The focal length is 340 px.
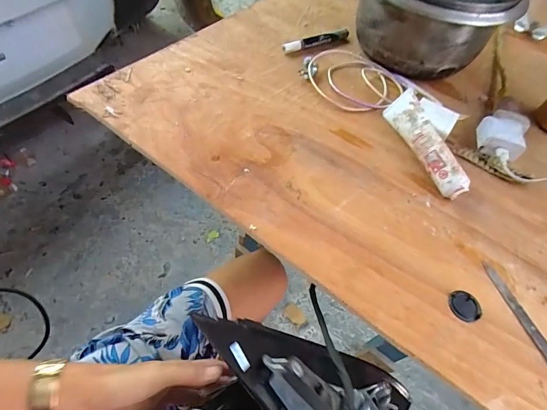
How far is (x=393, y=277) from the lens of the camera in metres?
0.35

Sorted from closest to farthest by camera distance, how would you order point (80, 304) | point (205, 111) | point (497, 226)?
point (497, 226), point (205, 111), point (80, 304)

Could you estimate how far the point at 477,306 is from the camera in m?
0.34

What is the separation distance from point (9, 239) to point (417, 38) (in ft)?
4.22

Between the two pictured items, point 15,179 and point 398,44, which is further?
point 15,179

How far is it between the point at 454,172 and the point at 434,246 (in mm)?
97

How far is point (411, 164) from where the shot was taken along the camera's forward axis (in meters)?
0.45

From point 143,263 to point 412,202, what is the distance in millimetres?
930

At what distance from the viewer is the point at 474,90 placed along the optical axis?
582mm

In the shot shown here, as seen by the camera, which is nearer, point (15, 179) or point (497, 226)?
point (497, 226)

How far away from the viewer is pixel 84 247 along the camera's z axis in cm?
111.6

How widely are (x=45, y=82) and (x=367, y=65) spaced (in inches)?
40.28

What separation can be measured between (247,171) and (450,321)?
0.27 meters

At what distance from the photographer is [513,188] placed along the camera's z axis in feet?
1.45

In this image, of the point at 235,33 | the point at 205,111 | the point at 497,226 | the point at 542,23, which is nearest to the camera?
the point at 497,226

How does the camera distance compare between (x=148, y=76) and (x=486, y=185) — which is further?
(x=148, y=76)

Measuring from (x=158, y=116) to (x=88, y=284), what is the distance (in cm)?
82.2

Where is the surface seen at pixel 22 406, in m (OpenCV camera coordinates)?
(-0.223, 0.178, 0.296)

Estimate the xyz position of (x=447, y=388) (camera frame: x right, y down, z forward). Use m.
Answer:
(0.509, 0.538, 0.987)

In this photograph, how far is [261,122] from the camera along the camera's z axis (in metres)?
0.46

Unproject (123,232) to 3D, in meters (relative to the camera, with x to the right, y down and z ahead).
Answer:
(-0.515, 0.096, 1.152)

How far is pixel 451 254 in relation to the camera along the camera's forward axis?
375 millimetres

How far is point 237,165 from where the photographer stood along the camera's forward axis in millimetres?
417
